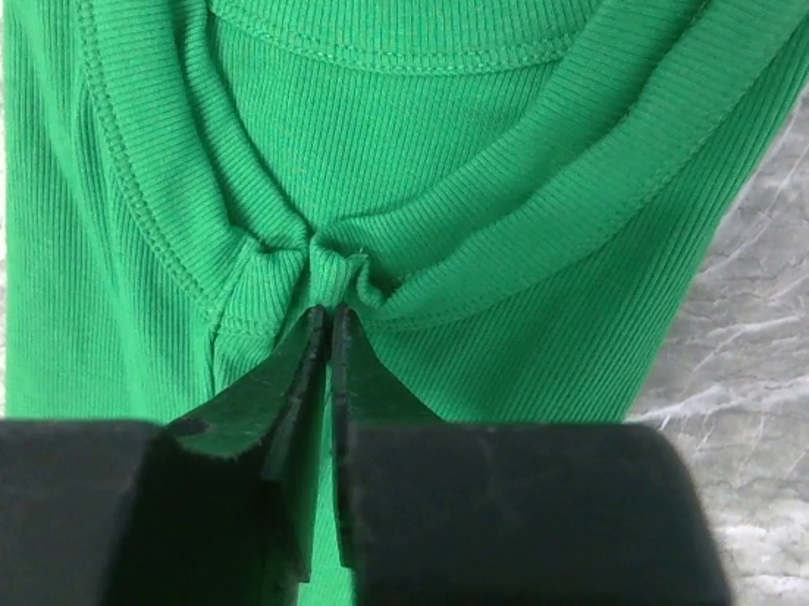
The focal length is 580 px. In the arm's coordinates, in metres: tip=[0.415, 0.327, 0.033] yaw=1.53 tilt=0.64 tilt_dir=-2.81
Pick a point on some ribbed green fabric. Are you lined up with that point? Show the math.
Ribbed green fabric: at (480, 122)
Where the gripper would land if lowered straight down: (337, 313)
Error right in the picture ≈ 0.034 m
Error up in the picture ≈ 0.050 m
Picture right, in the arm's axes = (cos(yaw), sin(yaw)) = (cos(1.53), sin(1.53)) = (0.041, 0.999)
Picture up, in the arm's axes = (-sin(yaw), cos(yaw)) = (-0.999, 0.041)
Move = error right × picture right + error up × picture up = 0.034 × (0.041, 0.999) + 0.050 × (-0.999, 0.041) = (-0.049, 0.036) m
Goal = tip + move = (0.415, 0.327) + (-0.049, 0.036) = (0.366, 0.363) m
Distance to move = √((-0.049)² + 0.036²) = 0.061 m
Lined up (within 0.02 m)? 0.061 ≥ 0.02, so no
